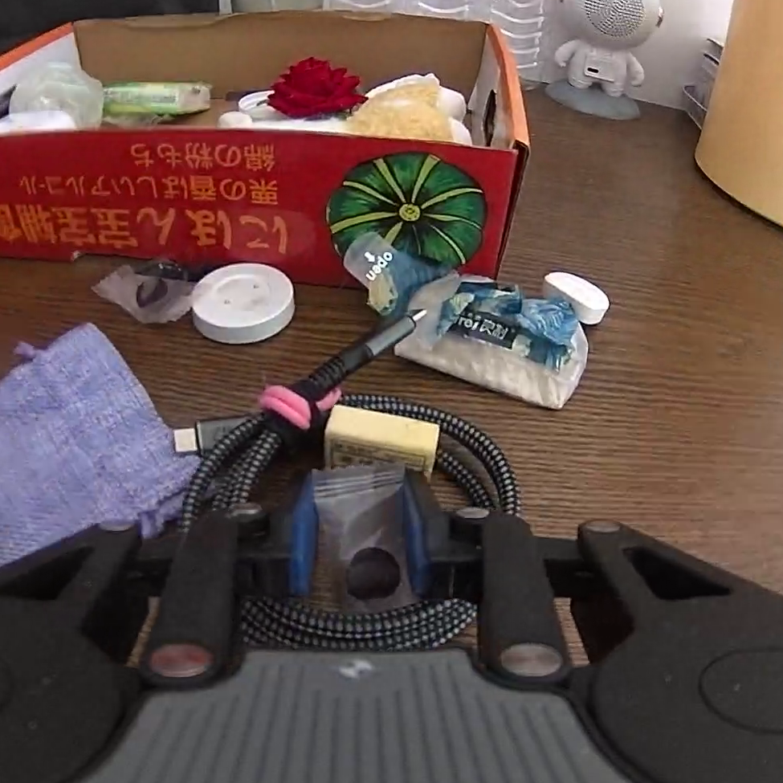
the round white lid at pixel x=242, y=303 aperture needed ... 0.04 m
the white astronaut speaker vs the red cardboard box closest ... the red cardboard box
